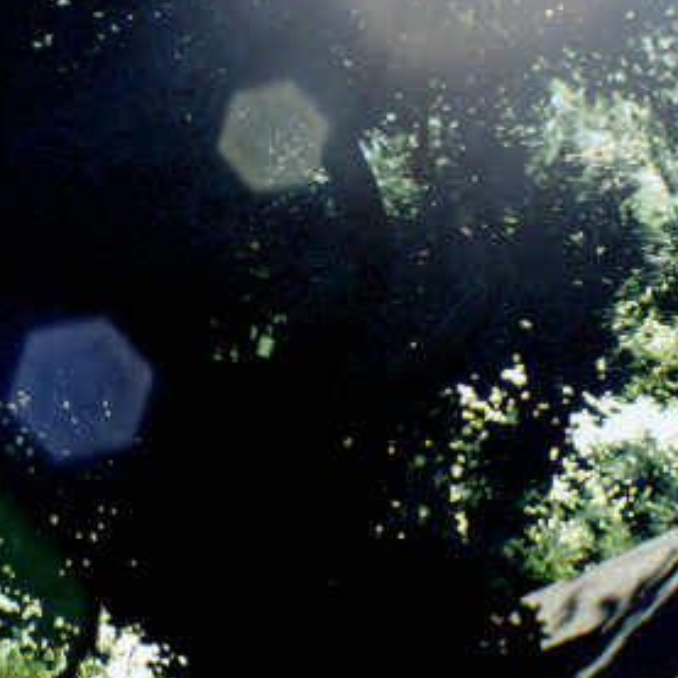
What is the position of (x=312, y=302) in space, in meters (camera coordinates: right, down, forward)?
(-0.65, -0.81, 16.28)

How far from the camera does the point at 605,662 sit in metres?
7.32

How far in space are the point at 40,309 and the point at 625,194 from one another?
51.5ft

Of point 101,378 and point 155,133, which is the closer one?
point 155,133

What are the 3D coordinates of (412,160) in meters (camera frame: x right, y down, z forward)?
(1.79, -4.74, 20.79)

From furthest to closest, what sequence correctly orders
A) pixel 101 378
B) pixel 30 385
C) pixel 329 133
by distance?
pixel 101 378 → pixel 30 385 → pixel 329 133

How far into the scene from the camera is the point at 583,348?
23808mm

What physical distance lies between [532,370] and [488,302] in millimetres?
2558

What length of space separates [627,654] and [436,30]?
10897 millimetres

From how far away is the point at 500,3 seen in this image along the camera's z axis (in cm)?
1484

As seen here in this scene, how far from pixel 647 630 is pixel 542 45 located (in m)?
11.6

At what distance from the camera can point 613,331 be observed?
944 inches

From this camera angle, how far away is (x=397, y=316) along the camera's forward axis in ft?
74.0

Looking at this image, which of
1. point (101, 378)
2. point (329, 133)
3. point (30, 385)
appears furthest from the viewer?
point (101, 378)

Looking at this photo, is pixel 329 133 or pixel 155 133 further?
pixel 155 133

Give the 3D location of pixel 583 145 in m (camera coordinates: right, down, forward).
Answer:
(6.68, -5.58, 23.30)

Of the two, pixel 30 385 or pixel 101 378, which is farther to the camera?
pixel 101 378

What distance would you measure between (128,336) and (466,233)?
31.6ft

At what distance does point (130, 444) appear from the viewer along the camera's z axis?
15.5m

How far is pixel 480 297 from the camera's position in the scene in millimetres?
18394

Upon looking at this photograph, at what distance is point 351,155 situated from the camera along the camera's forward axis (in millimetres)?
14974

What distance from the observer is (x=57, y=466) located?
15780 mm

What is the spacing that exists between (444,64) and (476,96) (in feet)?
2.88
